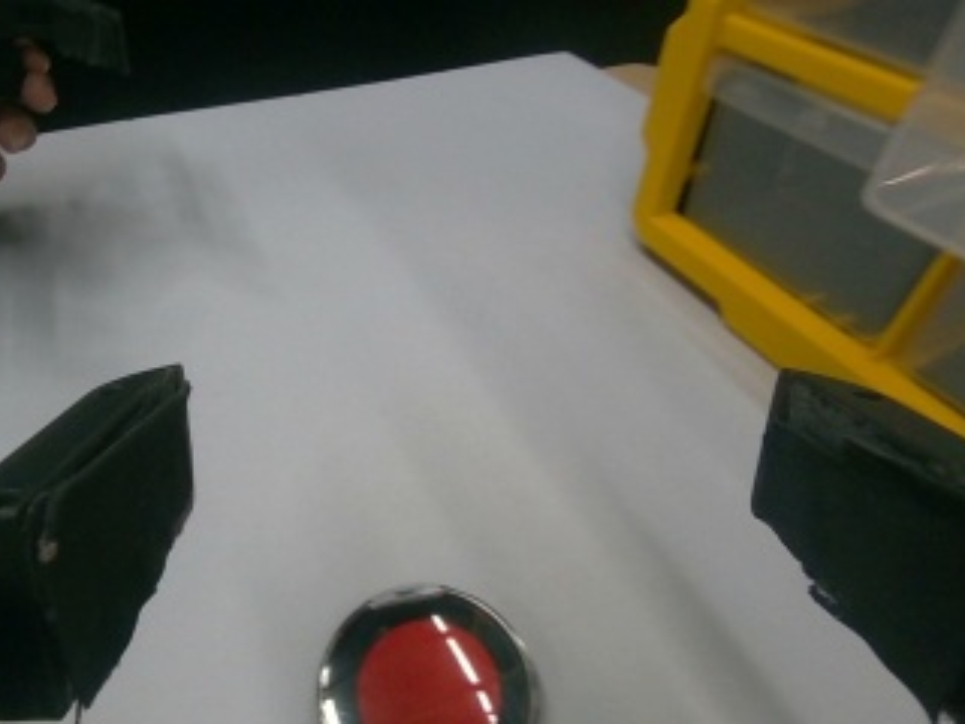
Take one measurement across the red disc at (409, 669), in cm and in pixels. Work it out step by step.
True size: about 3.9 cm
Edge pixels: (360, 669), (496, 669)
Size in pixels = 496 - 360 = 136 px
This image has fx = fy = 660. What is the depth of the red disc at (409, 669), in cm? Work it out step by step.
Distance = focal length * true size / size in pixels = 660 * 3.9 / 136 = 18.9 cm
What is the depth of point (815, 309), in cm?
27.8
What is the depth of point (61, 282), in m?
0.331
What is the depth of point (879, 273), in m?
0.249
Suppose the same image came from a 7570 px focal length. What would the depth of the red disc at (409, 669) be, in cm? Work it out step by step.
Distance = focal length * true size / size in pixels = 7570 * 3.9 / 136 = 217.1 cm
